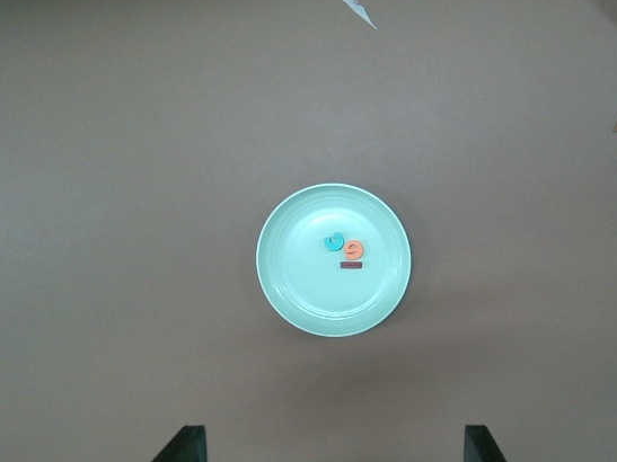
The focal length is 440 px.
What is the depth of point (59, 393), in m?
0.615
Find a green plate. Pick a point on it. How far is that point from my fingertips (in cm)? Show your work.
Where the fingertips would meet: pixel (337, 434), depth ≈ 16.4 cm
Green plate: pixel (327, 299), depth ≈ 58.1 cm
Ahead = object depth - fingertip depth = 58.1 - 16.4 = 41.7 cm
Right of the fingertips ≈ -3.8 cm
Down from the fingertips ≈ -2.3 cm
Straight-line distance = √(ahead² + right² + down²) = √(41.7² + (-3.8)² + (-2.3)²) = 41.9 cm
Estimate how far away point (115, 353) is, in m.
0.605
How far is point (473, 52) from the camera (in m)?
0.541
